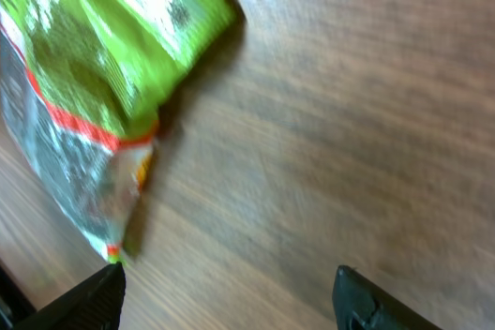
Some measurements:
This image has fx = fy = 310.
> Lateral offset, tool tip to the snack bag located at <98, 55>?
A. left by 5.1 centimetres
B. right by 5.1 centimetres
A.
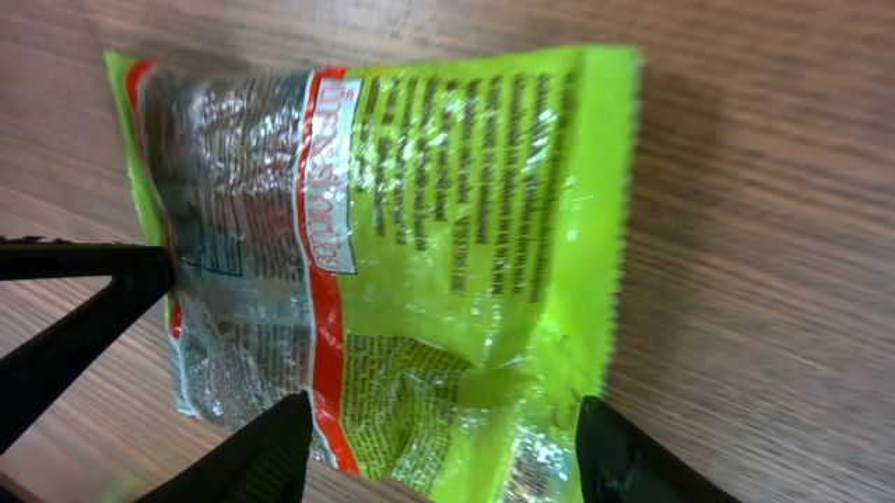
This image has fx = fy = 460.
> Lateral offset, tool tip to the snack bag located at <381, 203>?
Left by 1.5 centimetres
